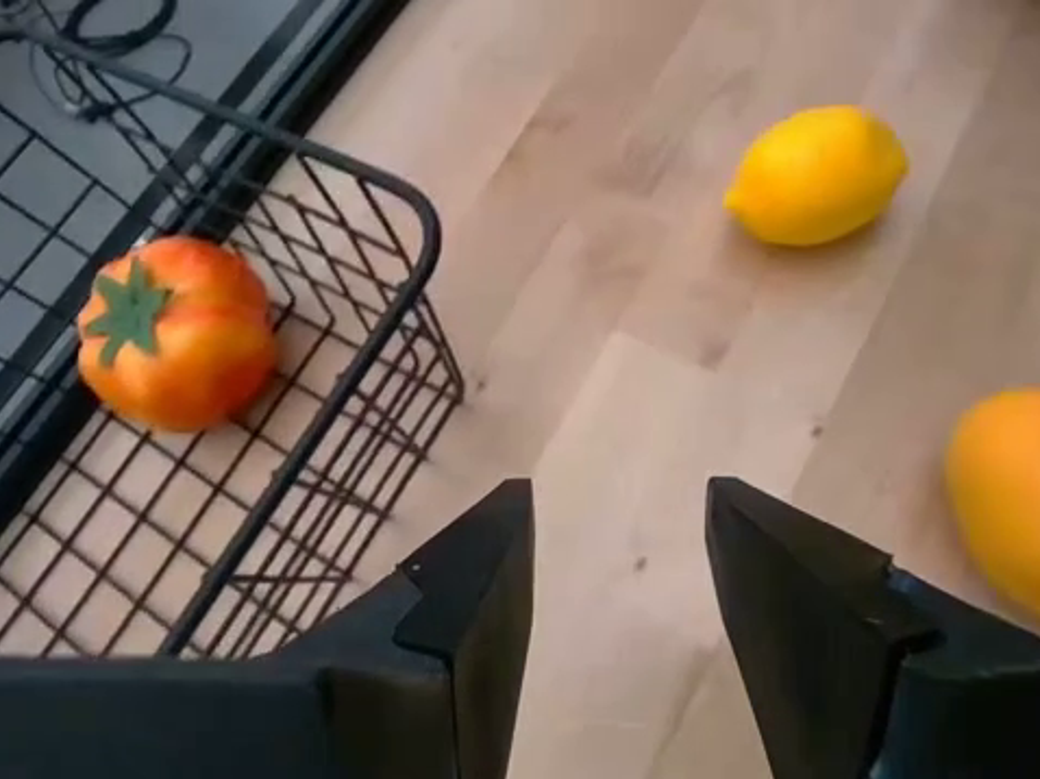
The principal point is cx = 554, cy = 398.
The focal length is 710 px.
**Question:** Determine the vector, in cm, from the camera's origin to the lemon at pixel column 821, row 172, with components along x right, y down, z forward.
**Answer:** (10.0, -8.5, 26.3)

